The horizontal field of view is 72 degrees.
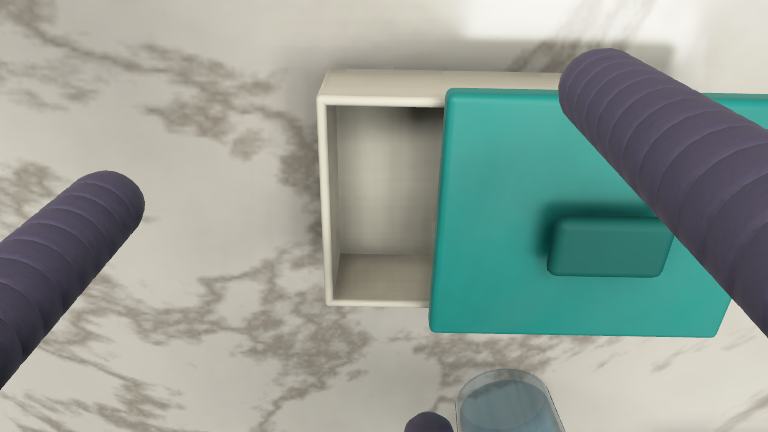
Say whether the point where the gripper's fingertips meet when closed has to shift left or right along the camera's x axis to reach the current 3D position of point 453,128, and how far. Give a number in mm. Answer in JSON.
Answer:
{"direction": "right", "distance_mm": 27}

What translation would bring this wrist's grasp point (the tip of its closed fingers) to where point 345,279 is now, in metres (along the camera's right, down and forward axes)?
(-0.017, 0.021, 0.116)

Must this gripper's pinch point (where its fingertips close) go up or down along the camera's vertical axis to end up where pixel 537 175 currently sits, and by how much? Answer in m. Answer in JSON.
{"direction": "up", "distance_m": 0.025}

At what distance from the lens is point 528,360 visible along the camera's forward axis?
32.0cm

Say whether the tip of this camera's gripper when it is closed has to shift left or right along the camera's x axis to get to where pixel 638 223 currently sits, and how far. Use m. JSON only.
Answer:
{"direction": "right", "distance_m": 0.096}

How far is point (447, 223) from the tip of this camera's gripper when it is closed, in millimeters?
73

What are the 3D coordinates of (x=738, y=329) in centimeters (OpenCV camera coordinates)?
(20.8, 6.6, 30.7)

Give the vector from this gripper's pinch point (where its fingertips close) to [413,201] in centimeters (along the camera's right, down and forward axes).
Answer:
(1.7, -1.7, 12.1)

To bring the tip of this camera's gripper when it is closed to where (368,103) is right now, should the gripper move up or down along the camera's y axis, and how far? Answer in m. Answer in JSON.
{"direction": "up", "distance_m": 0.052}

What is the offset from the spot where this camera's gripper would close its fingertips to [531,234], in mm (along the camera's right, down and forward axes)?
(61, -2, 69)

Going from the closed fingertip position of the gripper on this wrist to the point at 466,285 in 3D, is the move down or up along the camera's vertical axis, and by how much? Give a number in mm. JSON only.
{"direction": "down", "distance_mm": 20}

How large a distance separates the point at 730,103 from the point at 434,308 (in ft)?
0.444

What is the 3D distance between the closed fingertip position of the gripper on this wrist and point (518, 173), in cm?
8.1

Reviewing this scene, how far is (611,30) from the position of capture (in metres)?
0.226

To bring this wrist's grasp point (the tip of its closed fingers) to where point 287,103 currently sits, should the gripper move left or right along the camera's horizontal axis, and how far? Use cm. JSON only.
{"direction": "left", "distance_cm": 4.2}

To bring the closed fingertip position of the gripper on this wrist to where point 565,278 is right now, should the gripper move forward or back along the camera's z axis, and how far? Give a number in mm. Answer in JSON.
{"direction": "forward", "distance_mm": 80}

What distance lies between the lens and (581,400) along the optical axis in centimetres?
33.7

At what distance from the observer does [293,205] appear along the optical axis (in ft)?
0.882

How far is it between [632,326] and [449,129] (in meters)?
0.126

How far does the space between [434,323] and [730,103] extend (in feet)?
0.462
